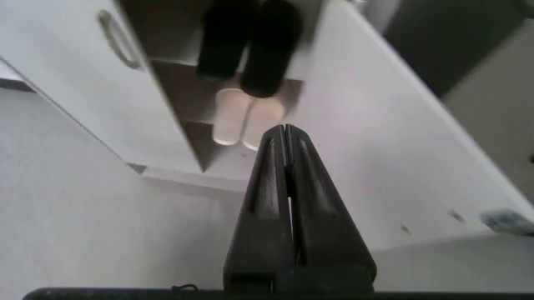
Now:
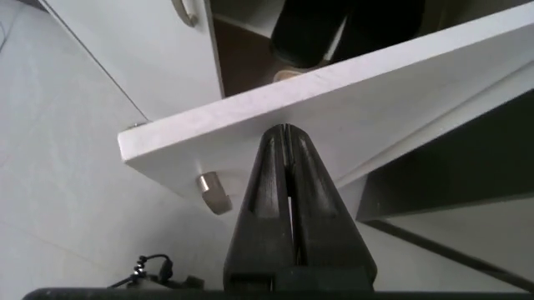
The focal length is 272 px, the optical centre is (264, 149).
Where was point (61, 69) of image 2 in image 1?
[35, 134]
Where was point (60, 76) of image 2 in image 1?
[36, 139]
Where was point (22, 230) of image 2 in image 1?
[18, 287]
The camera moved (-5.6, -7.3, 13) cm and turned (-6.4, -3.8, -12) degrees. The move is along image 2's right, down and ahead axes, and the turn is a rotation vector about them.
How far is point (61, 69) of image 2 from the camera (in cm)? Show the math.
In image 1: (35, 134)
Lens distortion: small
Corrected for the turn = (35, 134) rotated by (6.4, 3.8, 12) degrees = (70, 61)
Shift in x = 70 − 61 = 9 px, too small to triangulate
Depth ≈ 99.6 cm
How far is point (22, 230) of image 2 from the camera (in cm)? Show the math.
In image 1: (18, 287)
Lens distortion: small
Corrected for the turn = (18, 287) rotated by (6.4, 3.8, 12) degrees = (39, 198)
Shift in y = 198 − 230 = -32 px
Pixels from centre = 198 − 149 = 49 px
Depth = (focal length × move down − pixels from centre × move ahead) ÷ shift = (272 × (-7.3) − 49 × 13) ÷ (-32) = (-1985.6 − 637) ÷ (-32) = -2622.6 ÷ (-32) = 82.0 cm
